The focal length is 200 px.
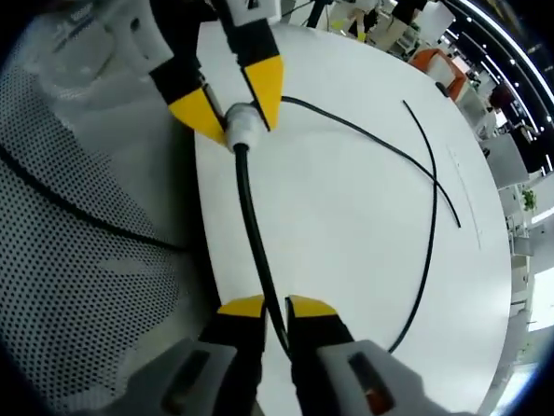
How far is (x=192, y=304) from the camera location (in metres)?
0.16

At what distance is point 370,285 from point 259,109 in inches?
8.21

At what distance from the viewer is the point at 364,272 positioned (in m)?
0.20

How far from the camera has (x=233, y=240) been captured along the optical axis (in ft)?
0.59

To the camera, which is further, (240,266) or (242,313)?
(240,266)

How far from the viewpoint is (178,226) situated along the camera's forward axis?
0.597 ft

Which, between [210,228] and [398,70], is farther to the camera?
[398,70]

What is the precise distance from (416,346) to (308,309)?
0.846ft

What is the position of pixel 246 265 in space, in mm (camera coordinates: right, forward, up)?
(-28, 176, -53)

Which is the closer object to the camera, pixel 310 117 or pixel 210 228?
pixel 210 228

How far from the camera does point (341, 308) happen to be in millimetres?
181

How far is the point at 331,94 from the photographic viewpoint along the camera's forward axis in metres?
0.28

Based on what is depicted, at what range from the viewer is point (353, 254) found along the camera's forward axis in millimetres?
202

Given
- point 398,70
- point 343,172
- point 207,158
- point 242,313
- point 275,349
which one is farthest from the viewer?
point 398,70

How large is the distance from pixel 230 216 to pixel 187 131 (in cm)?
12.9

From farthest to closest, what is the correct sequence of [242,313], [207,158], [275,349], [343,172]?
[343,172] → [207,158] → [275,349] → [242,313]

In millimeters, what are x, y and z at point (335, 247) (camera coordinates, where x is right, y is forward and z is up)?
(62, 200, -42)

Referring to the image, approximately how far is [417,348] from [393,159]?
0.30 m

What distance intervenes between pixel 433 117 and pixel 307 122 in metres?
0.46

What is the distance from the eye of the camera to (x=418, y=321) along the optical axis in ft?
0.63

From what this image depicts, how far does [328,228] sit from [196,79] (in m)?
0.18

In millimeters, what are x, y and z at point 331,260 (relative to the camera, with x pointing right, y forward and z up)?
(57, 195, -55)

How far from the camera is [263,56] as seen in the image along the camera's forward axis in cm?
7.8
